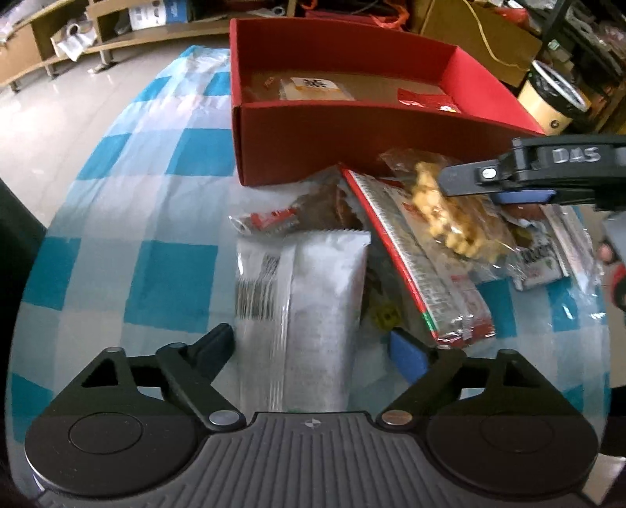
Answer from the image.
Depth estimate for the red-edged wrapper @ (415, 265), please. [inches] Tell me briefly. Close to 6.2 inches.
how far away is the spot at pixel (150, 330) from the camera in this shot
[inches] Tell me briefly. Somewhere near 5.9 inches.
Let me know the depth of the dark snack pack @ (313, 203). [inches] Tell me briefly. About 7.1 inches.
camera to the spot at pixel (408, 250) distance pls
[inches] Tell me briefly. I'd say 6.3 inches.
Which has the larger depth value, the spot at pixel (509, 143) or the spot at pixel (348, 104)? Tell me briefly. The spot at pixel (509, 143) lies farther out.
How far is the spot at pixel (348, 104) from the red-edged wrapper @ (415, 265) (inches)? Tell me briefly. Looks like 3.9 inches.
